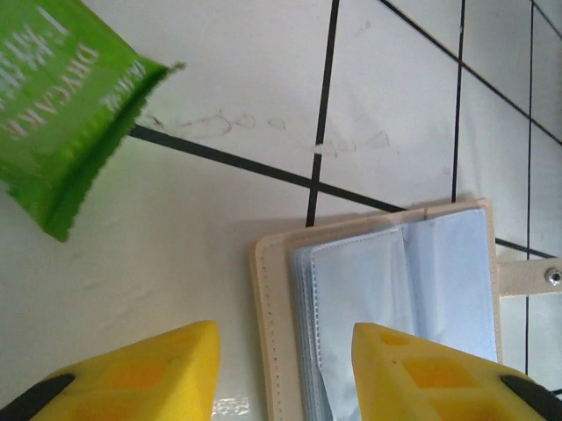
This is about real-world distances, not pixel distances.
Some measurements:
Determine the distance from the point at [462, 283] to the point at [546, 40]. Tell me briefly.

roughly 0.245 m

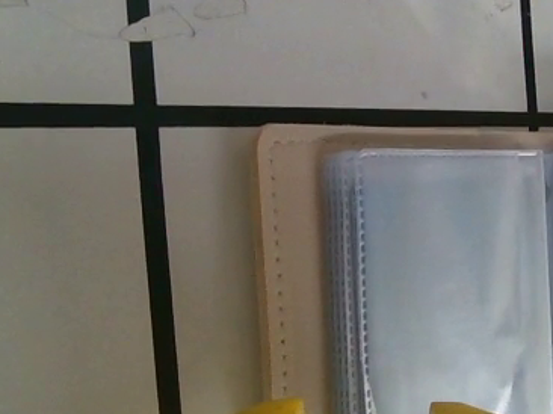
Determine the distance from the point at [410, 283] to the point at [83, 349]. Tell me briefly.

roughly 0.063 m

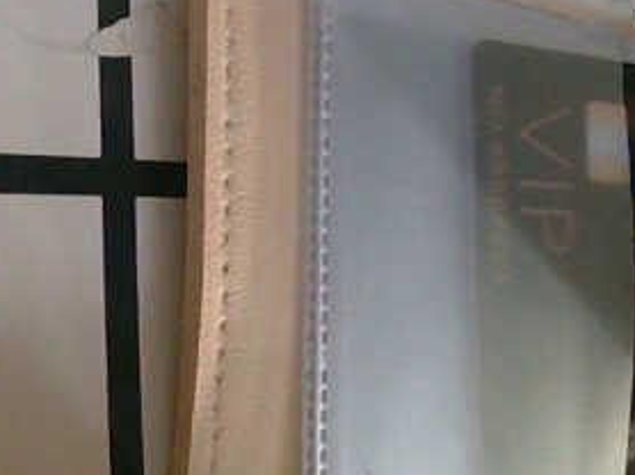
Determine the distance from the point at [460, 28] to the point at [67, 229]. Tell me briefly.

roughly 0.055 m

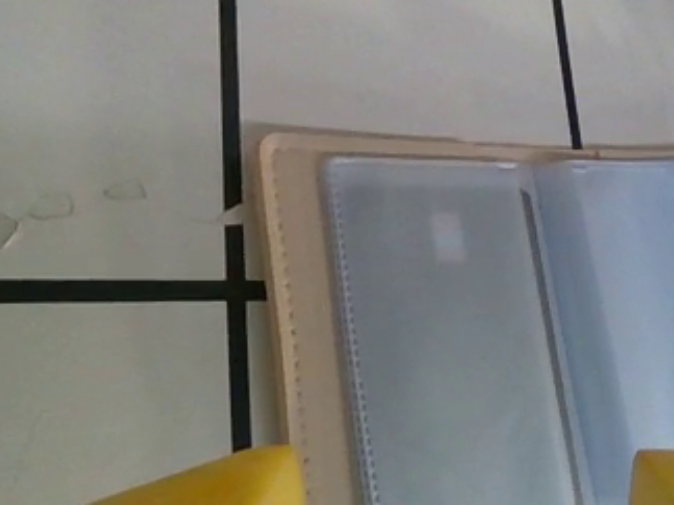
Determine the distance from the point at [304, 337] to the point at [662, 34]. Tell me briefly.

roughly 0.163 m

